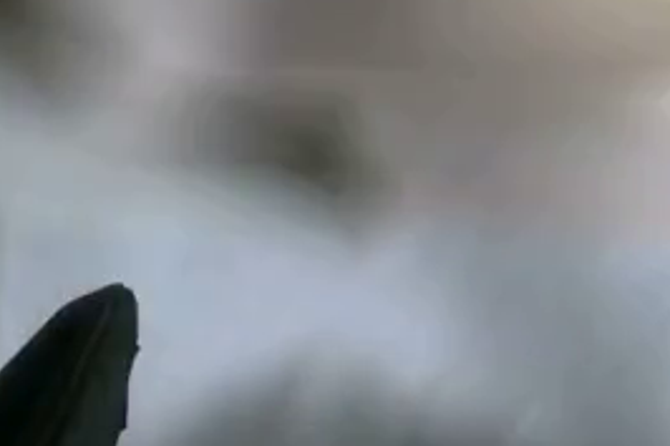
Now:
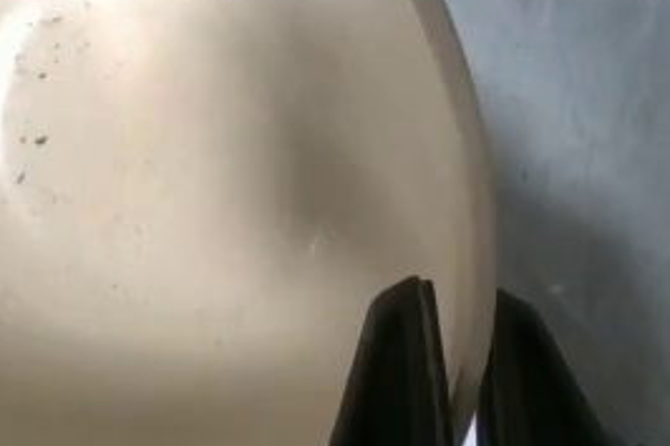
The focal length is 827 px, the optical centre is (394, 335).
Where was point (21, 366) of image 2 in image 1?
out of view
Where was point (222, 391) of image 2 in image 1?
out of view
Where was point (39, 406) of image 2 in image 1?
out of view
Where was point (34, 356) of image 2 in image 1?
out of view
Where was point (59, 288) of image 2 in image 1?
out of view
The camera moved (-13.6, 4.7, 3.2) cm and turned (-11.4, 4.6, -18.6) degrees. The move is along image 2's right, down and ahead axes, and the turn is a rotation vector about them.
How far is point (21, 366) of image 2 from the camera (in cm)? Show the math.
Same point in image 1: out of view, so can't triangulate
Estimated depth ≈ 18.8 cm
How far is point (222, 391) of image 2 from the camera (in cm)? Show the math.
Same point in image 1: out of view, so can't triangulate
Estimated depth ≈ 18.2 cm
